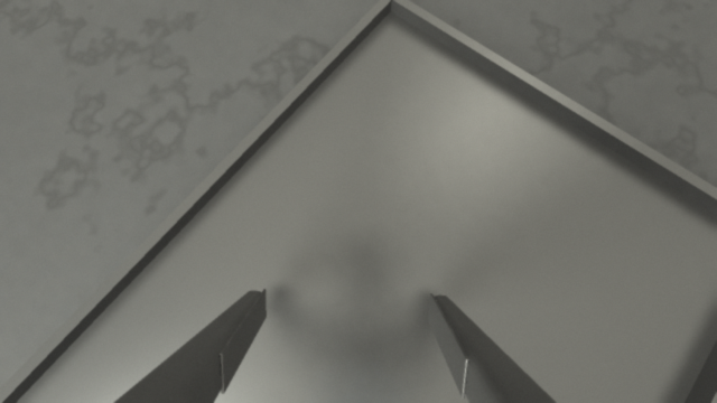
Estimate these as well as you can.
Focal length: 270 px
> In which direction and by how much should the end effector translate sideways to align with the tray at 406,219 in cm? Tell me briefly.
Should be 2.8 cm to the right.
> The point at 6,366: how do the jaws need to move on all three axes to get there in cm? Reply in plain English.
15.8 cm to the left, 3.4 cm down and 0.6 cm forward, relative to the hand.
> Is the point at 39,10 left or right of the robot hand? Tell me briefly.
Looks like left.
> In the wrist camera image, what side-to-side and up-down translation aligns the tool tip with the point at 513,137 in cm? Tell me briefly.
I'd say 8.5 cm to the right and 7.2 cm up.
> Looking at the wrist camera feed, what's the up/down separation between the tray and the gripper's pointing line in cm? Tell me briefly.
You need 3.2 cm up.
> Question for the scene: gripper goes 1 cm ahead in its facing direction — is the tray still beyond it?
yes
